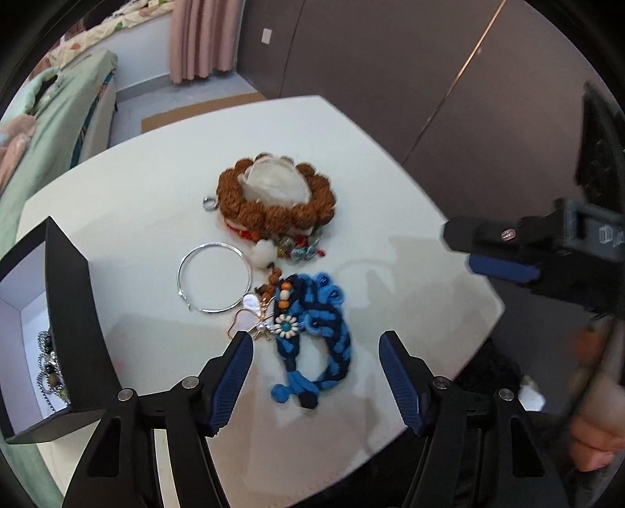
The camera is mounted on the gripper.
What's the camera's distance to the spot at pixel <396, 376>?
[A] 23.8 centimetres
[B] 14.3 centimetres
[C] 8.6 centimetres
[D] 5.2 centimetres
[C]
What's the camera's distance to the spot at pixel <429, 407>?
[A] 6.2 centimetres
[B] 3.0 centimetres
[A]
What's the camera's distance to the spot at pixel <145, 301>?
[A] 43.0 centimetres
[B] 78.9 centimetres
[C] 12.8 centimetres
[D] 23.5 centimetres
[C]
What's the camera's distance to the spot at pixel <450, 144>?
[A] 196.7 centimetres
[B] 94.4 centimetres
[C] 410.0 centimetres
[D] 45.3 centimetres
[D]
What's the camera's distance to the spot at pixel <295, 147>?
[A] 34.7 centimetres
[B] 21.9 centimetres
[B]
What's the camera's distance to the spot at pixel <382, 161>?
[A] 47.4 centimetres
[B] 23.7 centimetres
[B]
